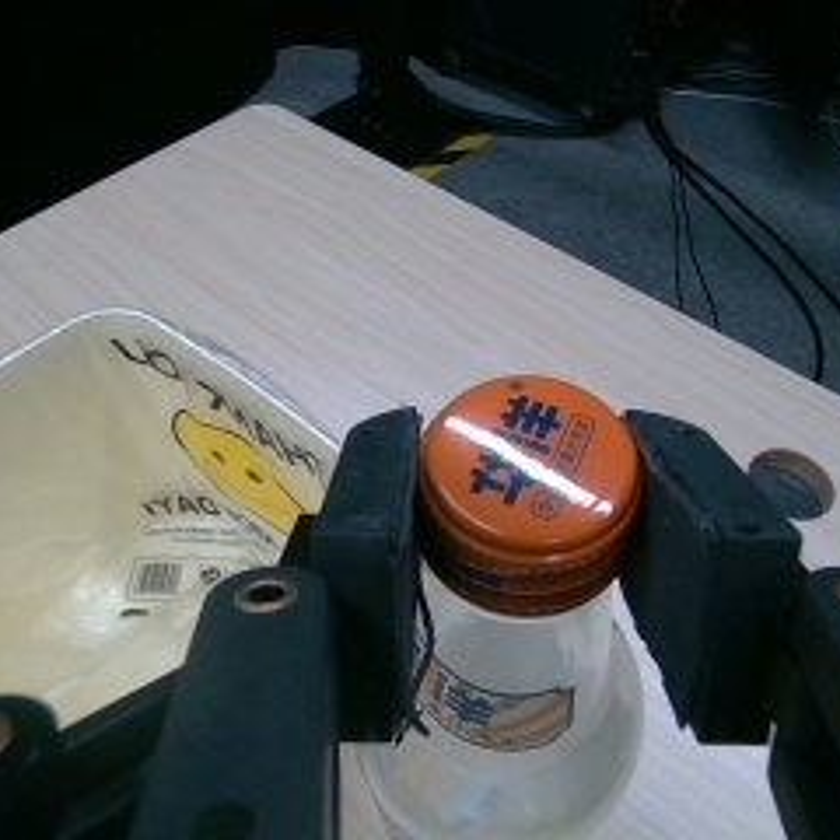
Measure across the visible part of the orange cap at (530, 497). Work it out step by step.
True size: about 2.9 cm
Opposite edges: (530, 376), (530, 614)
Size in the image = 614 - 376 = 238 px
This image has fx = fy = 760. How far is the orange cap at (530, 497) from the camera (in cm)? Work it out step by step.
Depth = focal length * true size / size in the image = 760 * 2.9 / 238 = 9.3 cm
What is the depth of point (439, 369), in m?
0.487
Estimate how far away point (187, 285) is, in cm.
52.9
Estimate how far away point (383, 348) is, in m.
0.497
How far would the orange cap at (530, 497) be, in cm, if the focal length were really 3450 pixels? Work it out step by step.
Depth = focal length * true size / size in the image = 3450 * 2.9 / 238 = 42.0 cm
